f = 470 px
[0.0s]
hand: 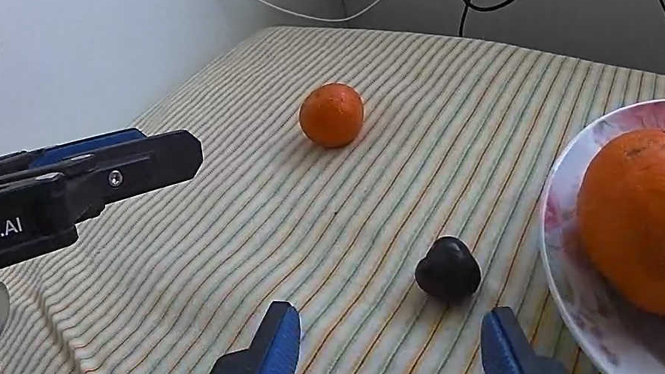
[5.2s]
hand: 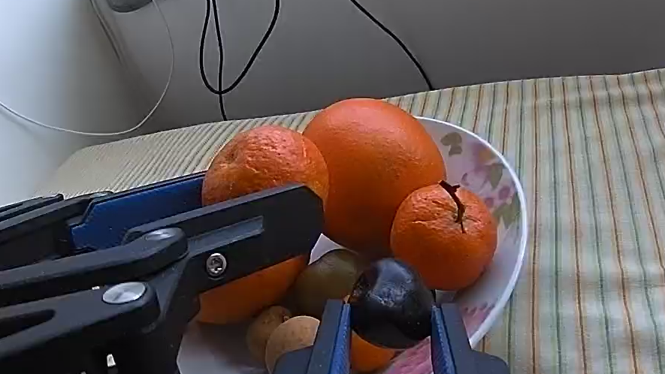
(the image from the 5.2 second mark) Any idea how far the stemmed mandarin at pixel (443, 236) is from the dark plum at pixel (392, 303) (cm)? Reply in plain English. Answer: approx 3.9 cm
